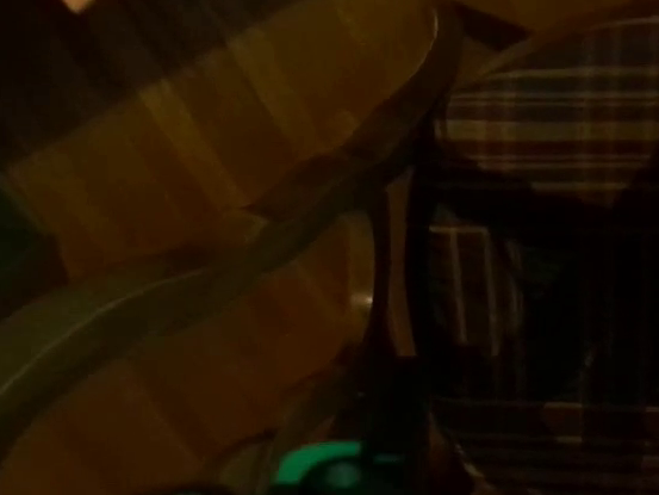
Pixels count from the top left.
[request] Depth of the point at x=602, y=478 from the viewer (centimetres)? Number only.
[reply] 78.6
[request] Find the depth of the point at x=283, y=13. Give it in centimetres. Number only.
[reply] 112.6
[request] hey which is further back, the point at x=213, y=328 or the point at x=514, y=356
[reply] point at x=213, y=328
[request] Estimate the extra distance from the camera to the point at x=228, y=350 compared with the point at x=455, y=4. Give it in centimetres. Number only.
[reply] 31.6
[request] How far does the camera sit from the point at x=50, y=96 (centimetres)? Number only.
[reply] 125.4
[request] dist the point at x=283, y=13 to the point at x=514, y=356 (centimetres)? Number only.
[reply] 57.1
